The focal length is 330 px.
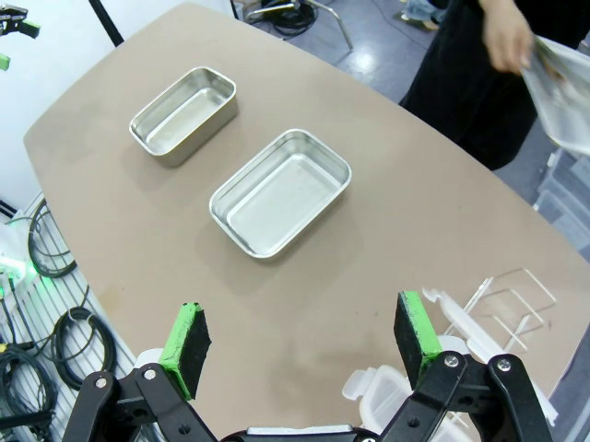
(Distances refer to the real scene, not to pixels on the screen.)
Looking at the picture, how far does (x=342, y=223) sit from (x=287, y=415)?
0.280 m

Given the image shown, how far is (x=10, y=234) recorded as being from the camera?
2.085 feet

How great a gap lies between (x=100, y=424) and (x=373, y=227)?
44.3 centimetres

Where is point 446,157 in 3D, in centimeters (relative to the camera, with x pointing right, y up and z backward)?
(24.9, 11.8, -50.5)

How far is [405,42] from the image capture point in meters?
1.797

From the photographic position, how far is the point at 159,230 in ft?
1.669

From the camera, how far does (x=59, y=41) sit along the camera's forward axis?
0.855 metres

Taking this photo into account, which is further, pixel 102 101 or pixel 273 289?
pixel 102 101

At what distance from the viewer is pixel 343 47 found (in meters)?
1.807

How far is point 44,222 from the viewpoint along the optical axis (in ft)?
2.319

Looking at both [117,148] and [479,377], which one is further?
[117,148]

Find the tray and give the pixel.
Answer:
(567,92)

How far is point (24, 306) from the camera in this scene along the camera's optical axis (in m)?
0.628

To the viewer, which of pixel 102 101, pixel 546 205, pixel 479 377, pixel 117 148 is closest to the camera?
pixel 479 377

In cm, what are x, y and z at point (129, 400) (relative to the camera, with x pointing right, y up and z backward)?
(-4.9, -5.1, -8.2)

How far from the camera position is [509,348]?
38.9cm

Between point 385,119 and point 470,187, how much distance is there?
0.604ft

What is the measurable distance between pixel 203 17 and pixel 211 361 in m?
0.790
